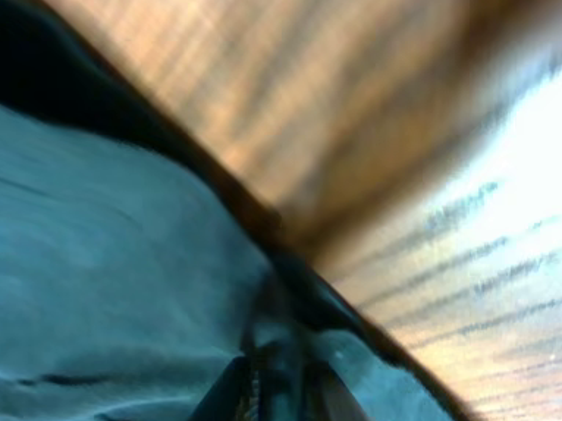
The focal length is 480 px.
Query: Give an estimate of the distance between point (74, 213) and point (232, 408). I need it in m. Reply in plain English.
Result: In the real scene, point (74, 213) and point (232, 408) are separated by 0.056 m, point to point.
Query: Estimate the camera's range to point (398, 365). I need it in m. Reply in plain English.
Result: Along the camera's viewing axis, point (398, 365) is 0.115 m out.
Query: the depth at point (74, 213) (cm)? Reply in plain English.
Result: Looking through the camera, point (74, 213) is about 10.1 cm away.
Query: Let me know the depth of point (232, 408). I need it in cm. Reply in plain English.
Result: Measured from the camera, point (232, 408) is 7.0 cm away.
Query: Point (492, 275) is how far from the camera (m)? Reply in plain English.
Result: Point (492, 275) lies at roughly 0.087 m from the camera.
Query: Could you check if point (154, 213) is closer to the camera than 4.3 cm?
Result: No
